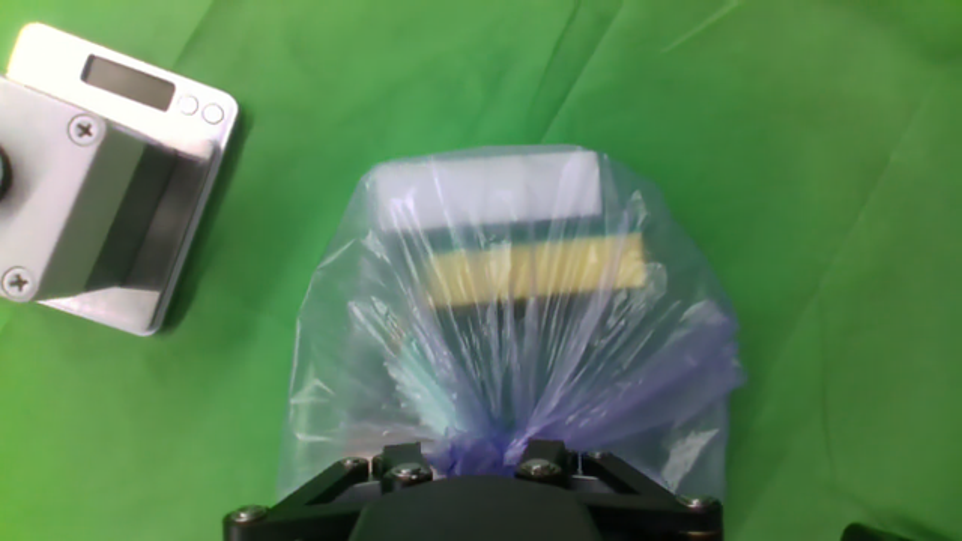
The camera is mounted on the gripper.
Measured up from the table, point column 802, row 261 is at 0.0 cm.
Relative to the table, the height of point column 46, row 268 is 9.5 cm.
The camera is 36.4 cm above the table.
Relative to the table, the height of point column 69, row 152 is 9.7 cm.
